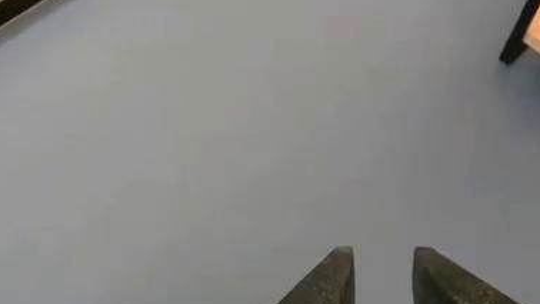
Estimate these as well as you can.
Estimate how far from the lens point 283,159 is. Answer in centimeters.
37.5 centimeters
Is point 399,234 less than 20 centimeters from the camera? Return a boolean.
false
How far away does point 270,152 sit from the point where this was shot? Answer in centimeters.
37.9 centimeters
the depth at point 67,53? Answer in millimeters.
430 millimeters
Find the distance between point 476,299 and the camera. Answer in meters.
0.071 meters
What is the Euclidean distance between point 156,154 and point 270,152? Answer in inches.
3.5 inches
